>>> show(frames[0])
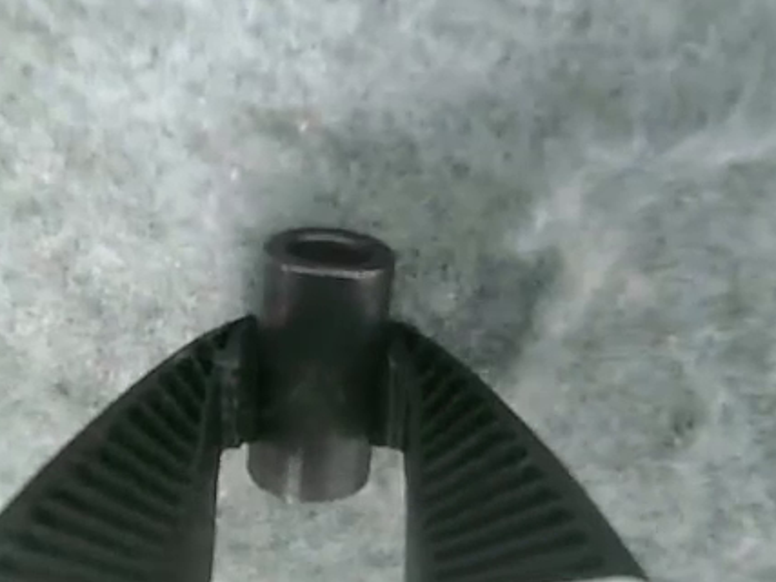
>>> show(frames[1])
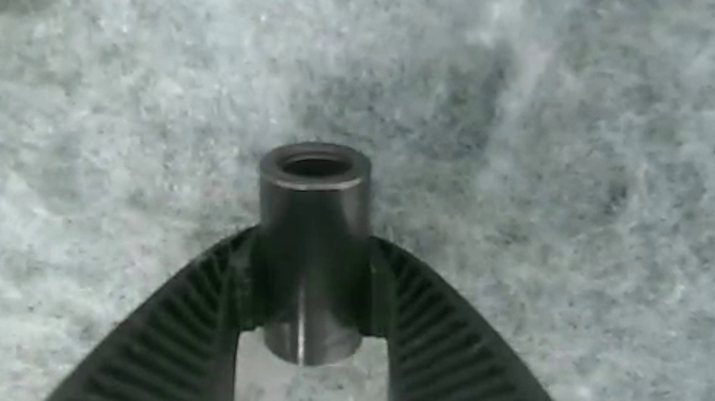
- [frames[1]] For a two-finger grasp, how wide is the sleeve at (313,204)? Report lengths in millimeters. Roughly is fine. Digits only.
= 19
